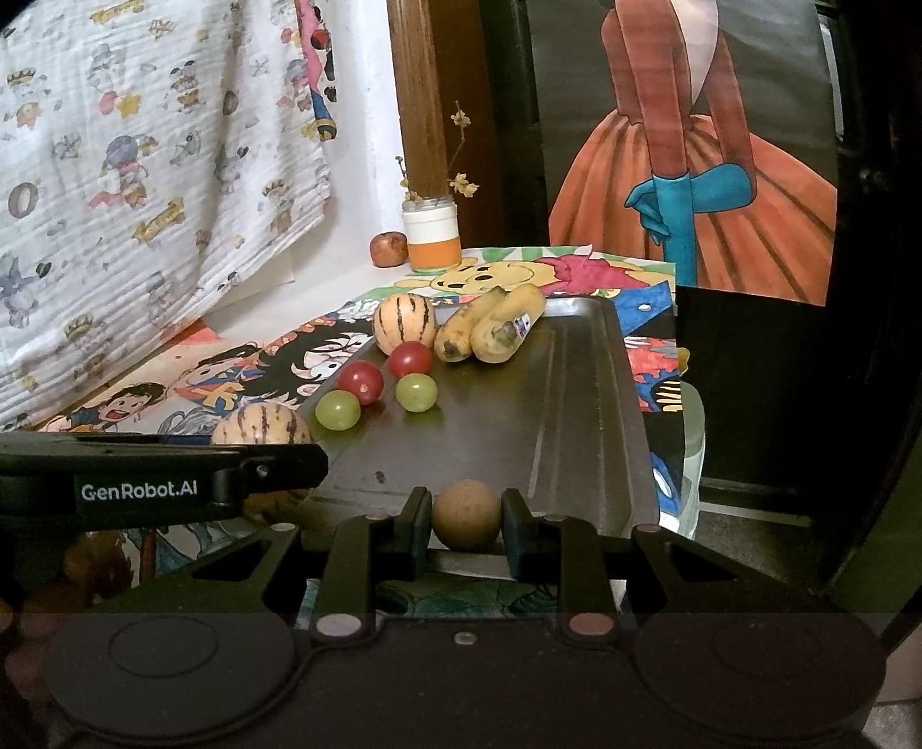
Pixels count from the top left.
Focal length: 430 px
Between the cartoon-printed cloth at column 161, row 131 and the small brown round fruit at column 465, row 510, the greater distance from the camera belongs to the cartoon-printed cloth.
